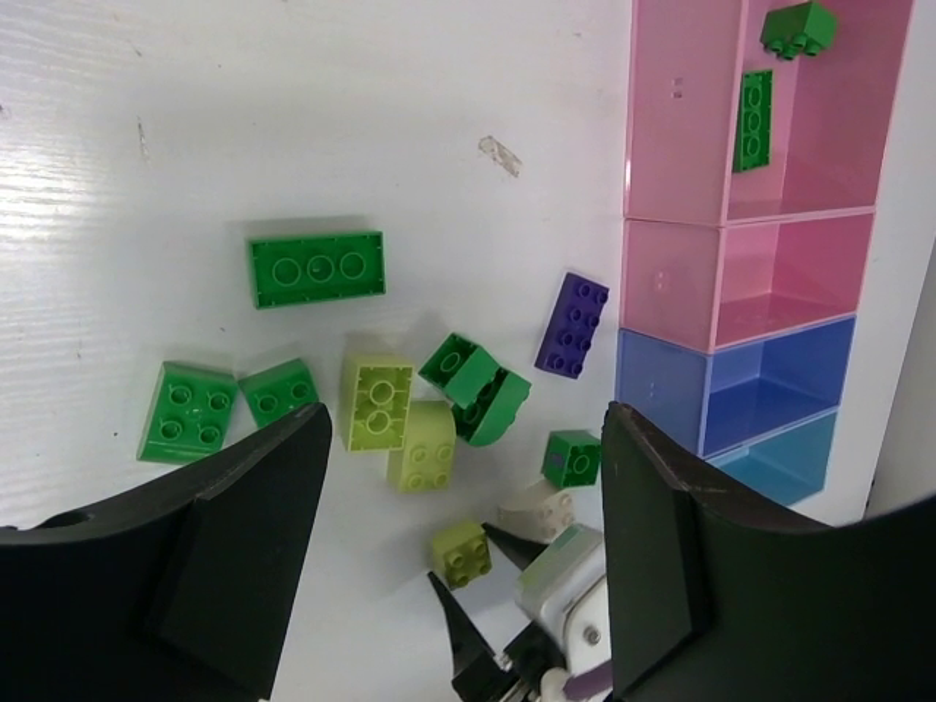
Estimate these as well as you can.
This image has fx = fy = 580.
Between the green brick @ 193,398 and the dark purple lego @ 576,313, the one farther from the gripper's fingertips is the dark purple lego.
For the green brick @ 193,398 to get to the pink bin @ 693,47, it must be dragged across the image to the right.
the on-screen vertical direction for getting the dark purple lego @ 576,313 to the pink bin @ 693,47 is up
